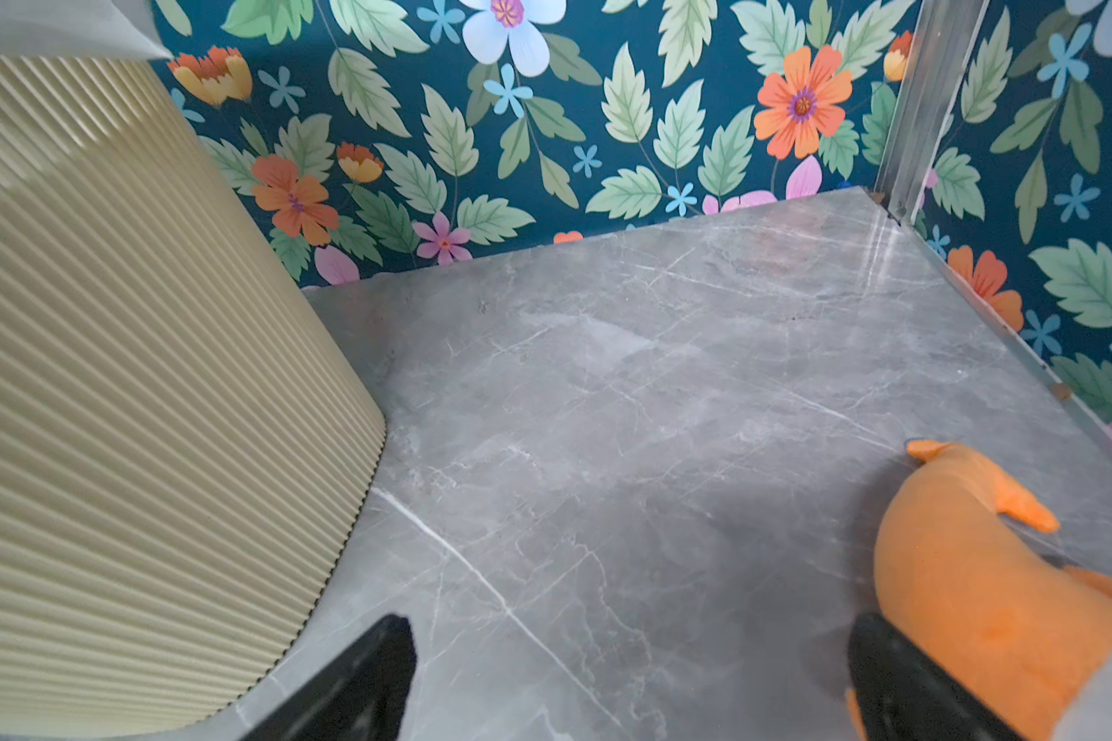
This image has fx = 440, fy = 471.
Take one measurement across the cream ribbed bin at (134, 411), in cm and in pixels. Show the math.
True size ~ 25.9 cm
Edge pixels: (175, 110), (175, 728)
Size in pixels = 728 - 110 = 618 px
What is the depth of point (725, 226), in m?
0.430
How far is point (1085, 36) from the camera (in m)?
0.282
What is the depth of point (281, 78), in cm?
36.9
